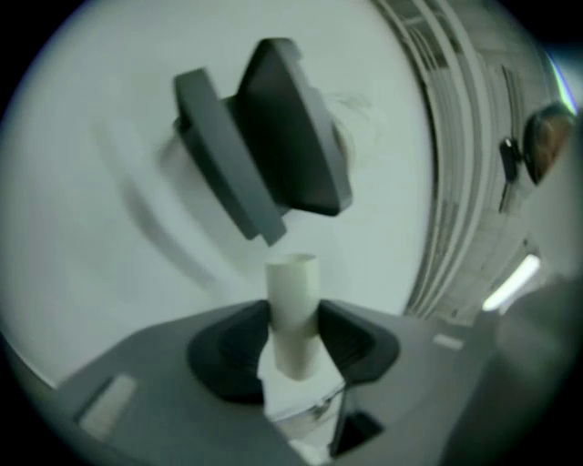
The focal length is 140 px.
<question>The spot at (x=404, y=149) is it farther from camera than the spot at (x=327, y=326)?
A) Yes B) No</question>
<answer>A</answer>
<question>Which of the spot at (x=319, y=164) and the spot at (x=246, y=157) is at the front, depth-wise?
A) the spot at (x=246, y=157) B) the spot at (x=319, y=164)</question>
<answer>A</answer>
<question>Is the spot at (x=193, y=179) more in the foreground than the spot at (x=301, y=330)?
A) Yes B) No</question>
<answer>B</answer>
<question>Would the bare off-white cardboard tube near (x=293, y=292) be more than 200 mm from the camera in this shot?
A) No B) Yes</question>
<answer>A</answer>
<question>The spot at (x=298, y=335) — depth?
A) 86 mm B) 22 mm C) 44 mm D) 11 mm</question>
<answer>A</answer>
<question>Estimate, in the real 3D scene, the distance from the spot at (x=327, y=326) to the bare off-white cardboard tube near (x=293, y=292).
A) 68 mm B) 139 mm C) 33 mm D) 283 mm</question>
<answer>C</answer>
